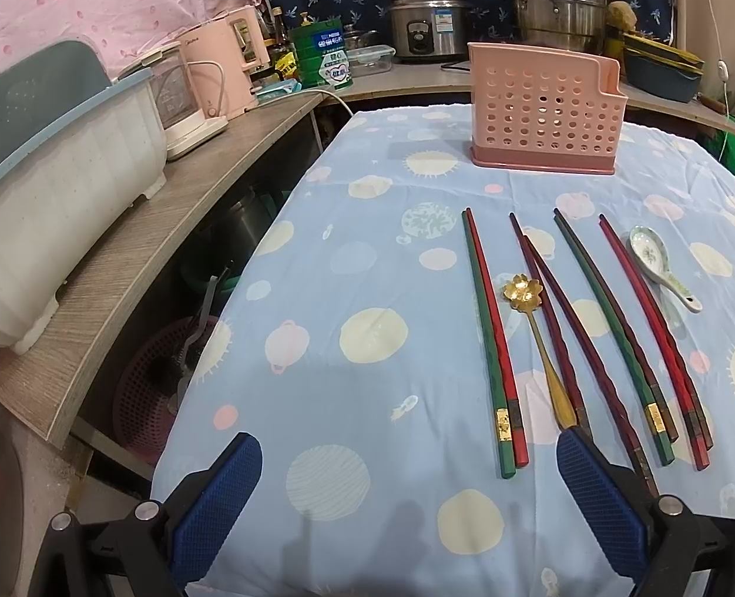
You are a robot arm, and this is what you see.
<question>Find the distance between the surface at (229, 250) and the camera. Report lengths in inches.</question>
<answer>roughly 25.4 inches</answer>
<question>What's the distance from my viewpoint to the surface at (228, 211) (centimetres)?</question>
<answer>roughly 62.1 centimetres</answer>
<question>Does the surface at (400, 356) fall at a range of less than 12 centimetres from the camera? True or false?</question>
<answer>false</answer>
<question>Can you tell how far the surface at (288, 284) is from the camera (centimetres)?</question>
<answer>roughly 29.9 centimetres</answer>
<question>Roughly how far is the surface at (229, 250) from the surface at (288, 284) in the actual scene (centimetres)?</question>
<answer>roughly 40.7 centimetres</answer>
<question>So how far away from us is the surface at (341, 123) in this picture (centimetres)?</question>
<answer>roughly 80.9 centimetres</answer>
